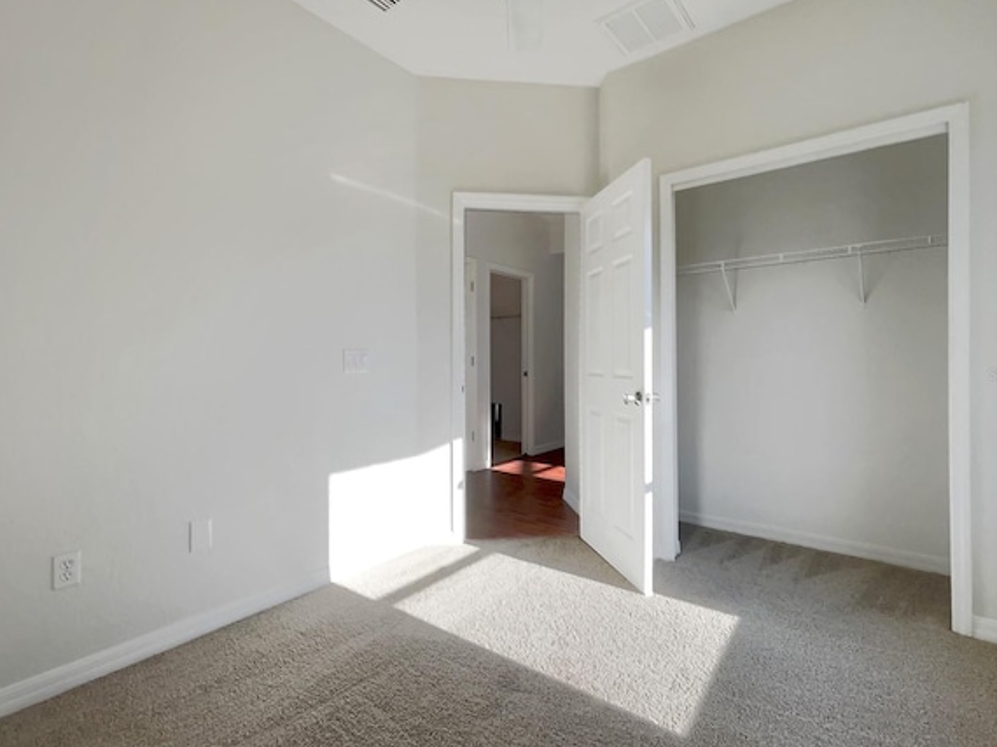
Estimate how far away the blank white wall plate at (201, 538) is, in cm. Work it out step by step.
Opposite edges: (200, 519), (200, 552)
Physical size ≈ 13.1 cm
Apparent size = 552 - 519 = 33 px
Focal length ≈ 530 px
Distance = focal length * physical size / apparent size = 530 * 13.1 / 33 = 210.4 cm
